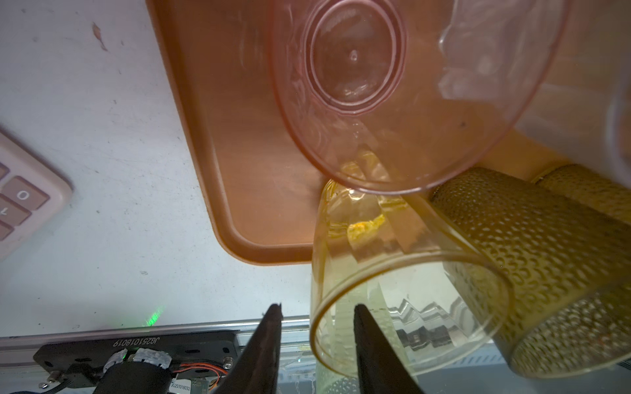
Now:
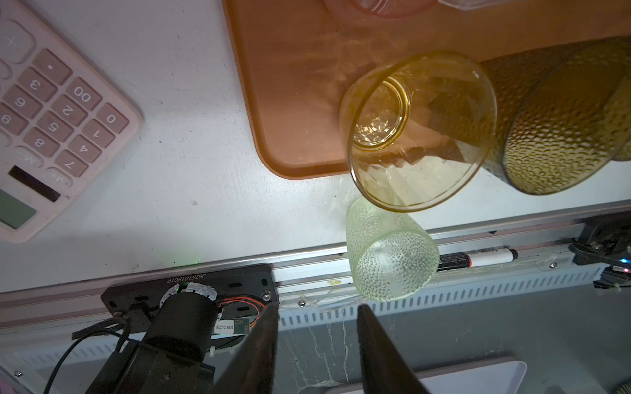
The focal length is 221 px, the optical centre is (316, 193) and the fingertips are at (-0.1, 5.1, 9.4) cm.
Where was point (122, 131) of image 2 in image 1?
[40, 207]
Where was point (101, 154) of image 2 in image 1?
[13, 232]
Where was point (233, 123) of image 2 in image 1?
[189, 198]
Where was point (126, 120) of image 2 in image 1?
[45, 195]
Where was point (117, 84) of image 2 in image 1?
[35, 150]
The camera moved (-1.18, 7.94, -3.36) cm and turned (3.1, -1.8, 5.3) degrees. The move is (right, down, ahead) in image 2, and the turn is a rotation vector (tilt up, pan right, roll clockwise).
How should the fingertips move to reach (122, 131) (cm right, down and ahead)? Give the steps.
Match in image 1: (40, 207)
Lens distortion: small
With the camera's turn undone = (40, 207) rotated by (-3.1, 1.8, -5.3) degrees = (58, 243)
Disparity in y = 243 - 131 = 112 px
Pixels from centre = 243 - 193 = 50 px
Depth = (focal length * move down - pixels from centre * move ahead) / disparity = (221 * 7.94 - 50 * (-3.36)) / 112 = (1754.74 - (-168)) / 112 = 1922.74 / 112 = 17.2 cm
Right of the camera ≈ -15.2 cm
Down from the camera ≈ -4.5 cm
Offset = (right, down, depth) - fingertips = (-15.2, -4.5, 17.2) - (-0.1, 5.1, 9.4) = (-15.1, -9.6, 7.8) cm
Between the fingers? no
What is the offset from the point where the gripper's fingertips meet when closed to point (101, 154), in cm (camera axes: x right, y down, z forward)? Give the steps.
Match in image 1: (13, 232)
Lens distortion: small
With the camera's turn undone = (13, 232) rotated by (-3.1, 1.8, -5.3) degrees = (33, 269)
Disparity in y = 269 - 154 = 115 px
Pixels from centre = 269 - 193 = 76 px
Depth = (focal length * move down - pixels from centre * move ahead) / disparity = (221 * 7.94 - 76 * (-3.36)) / 115 = (1754.74 - (-255.36)) / 115 = 2010.1 / 115 = 17.5 cm
Right of the camera ≈ -17.1 cm
Down from the camera ≈ -2.9 cm
Offset = (right, down, depth) - fingertips = (-17.1, -2.9, 17.5) - (-0.1, 5.1, 9.4) = (-17.0, -8.0, 8.1) cm
Between the fingers? no
